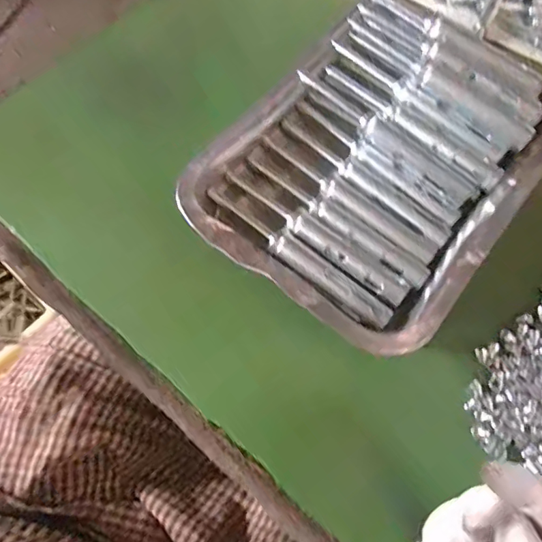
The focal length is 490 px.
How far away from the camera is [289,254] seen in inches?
12.27

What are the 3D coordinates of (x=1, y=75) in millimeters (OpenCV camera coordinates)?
(-213, -154, 398)

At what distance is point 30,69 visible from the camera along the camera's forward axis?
40.7 cm

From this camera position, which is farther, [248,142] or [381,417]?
[381,417]

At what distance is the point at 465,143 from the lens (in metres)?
0.338

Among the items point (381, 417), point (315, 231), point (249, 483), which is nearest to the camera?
point (249, 483)

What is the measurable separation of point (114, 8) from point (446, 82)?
0.284m

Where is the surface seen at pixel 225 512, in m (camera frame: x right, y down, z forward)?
(-0.039, 0.206, 0.419)

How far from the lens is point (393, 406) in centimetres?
37.2

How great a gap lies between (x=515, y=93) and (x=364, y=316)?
0.612 feet

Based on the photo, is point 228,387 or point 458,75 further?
point 228,387

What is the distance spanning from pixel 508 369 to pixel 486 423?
0.038m

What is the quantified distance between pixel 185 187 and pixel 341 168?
0.357ft

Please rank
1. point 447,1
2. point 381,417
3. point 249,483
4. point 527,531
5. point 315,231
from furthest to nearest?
point 447,1 > point 381,417 > point 315,231 > point 249,483 > point 527,531

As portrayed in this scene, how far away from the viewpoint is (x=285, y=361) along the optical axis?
41.8 centimetres

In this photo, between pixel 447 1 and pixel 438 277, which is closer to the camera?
pixel 438 277

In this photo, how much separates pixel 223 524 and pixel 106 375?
16.1cm

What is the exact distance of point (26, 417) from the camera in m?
0.406

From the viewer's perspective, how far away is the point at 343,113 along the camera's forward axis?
0.365 metres

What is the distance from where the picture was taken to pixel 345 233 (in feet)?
1.058

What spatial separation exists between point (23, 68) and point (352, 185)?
283 mm

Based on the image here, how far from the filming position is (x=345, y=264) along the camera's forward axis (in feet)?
1.027

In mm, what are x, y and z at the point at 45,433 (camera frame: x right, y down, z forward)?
(-182, 132, 400)
